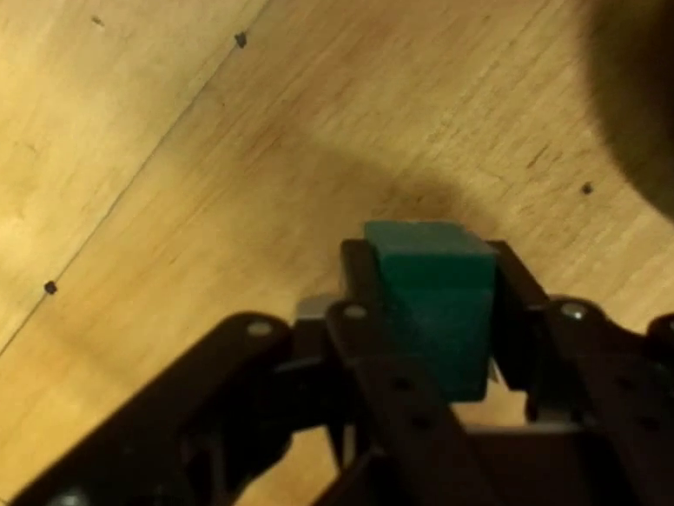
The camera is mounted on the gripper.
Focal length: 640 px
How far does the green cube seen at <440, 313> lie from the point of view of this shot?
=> roughly 0.151 m
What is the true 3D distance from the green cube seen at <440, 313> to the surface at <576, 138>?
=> roughly 0.118 m
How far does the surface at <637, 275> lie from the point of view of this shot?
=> roughly 0.246 m
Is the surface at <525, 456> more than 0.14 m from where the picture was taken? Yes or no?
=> no
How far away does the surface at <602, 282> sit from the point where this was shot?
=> roughly 0.247 m
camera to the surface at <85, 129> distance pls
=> roughly 0.238 m
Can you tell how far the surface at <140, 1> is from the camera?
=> roughly 0.226 m
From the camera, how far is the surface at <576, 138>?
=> roughly 0.235 m
